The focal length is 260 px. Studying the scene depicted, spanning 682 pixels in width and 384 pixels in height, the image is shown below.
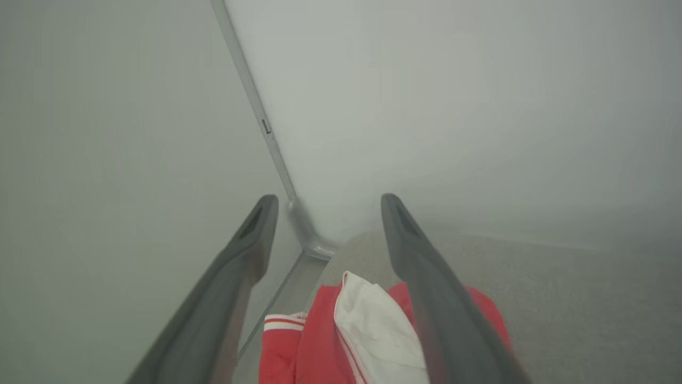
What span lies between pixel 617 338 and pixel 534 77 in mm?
328

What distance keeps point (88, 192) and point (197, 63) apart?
25.9cm

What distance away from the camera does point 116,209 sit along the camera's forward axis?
1.176 feet

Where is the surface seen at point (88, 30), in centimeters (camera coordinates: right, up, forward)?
(-32.0, 19.5, 31.1)

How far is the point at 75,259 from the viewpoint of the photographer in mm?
324

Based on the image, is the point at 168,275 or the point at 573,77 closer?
the point at 573,77

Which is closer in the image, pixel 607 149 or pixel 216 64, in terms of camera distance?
pixel 607 149

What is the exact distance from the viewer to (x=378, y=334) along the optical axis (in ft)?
0.692

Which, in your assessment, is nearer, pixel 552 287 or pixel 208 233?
pixel 552 287

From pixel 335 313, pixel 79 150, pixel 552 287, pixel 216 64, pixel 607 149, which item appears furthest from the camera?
pixel 216 64

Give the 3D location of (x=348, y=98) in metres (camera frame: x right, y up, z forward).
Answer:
(0.015, 0.165, 0.509)

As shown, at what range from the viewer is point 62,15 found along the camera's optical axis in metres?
0.287

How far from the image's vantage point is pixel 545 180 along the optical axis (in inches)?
17.23

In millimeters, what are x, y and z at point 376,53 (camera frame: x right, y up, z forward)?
(61, 220, 439)

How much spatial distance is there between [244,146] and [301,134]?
0.134 m

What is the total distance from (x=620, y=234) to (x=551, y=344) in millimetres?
363

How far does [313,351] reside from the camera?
0.206 metres

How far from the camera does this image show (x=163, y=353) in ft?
0.170

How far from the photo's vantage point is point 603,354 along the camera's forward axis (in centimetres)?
21.0

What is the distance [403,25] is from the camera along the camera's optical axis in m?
0.398

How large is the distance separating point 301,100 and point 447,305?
1.802 ft

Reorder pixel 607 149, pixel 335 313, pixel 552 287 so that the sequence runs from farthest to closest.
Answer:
1. pixel 607 149
2. pixel 552 287
3. pixel 335 313

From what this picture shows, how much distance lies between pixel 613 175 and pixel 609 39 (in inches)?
8.14
